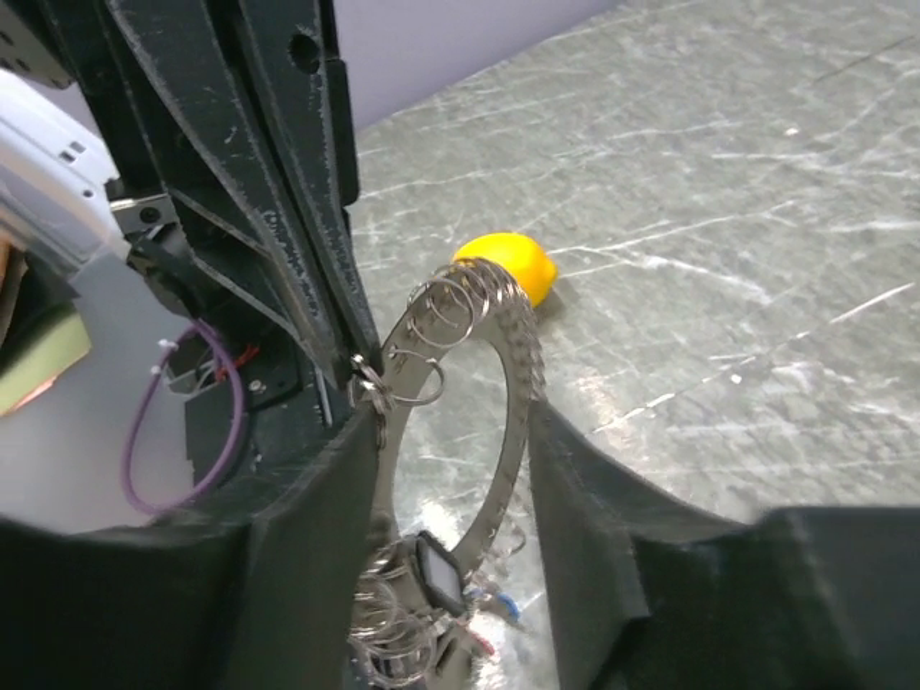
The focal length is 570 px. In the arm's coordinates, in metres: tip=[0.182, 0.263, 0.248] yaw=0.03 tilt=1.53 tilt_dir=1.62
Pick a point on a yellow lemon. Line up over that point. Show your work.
Yellow lemon: pixel (515, 252)
Going straight down, the gripper lands at: (510, 502)
Error right in the picture ≈ -0.016 m
Error up in the picture ≈ 0.238 m
Picture right, in the arm's axes = (cos(yaw), sin(yaw)) = (cos(0.03), sin(0.03)) = (1.000, 0.030)
Picture up, in the arm's axes = (-sin(yaw), cos(yaw)) = (-0.030, 1.000)
Move = error right * picture right + error up * picture up = -0.016 * (1.000, 0.030) + 0.238 * (-0.030, 1.000) = (-0.023, 0.238) m
New position = tip + move = (0.182, 0.263) + (-0.023, 0.238) = (0.159, 0.501) m
Distance to move = sqrt((-0.023)^2 + 0.238^2) = 0.239 m
Lined up before moving (within 0.02 m)? 0.239 >= 0.02, so no
